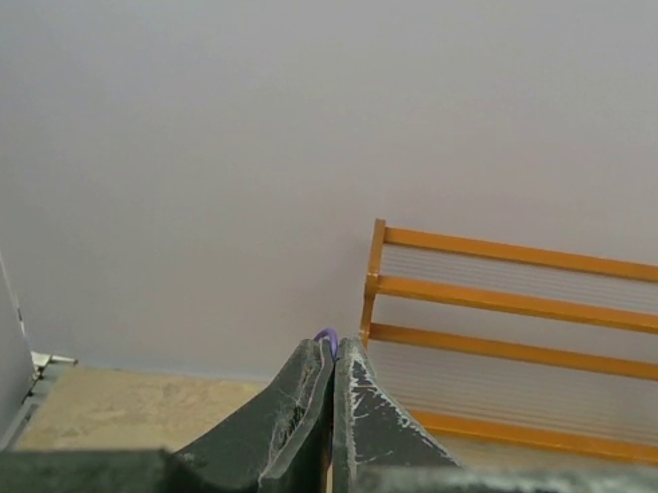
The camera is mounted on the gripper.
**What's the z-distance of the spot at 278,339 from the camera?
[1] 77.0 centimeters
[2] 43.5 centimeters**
1

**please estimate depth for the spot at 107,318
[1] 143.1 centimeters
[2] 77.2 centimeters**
2

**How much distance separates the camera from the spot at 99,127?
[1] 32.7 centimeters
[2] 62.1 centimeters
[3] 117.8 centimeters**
2

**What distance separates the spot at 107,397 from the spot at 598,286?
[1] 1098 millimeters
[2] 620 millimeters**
2

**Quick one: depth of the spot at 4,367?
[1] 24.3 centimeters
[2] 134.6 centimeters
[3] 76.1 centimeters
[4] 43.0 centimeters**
3

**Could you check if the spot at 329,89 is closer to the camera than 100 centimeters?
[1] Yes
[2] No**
1

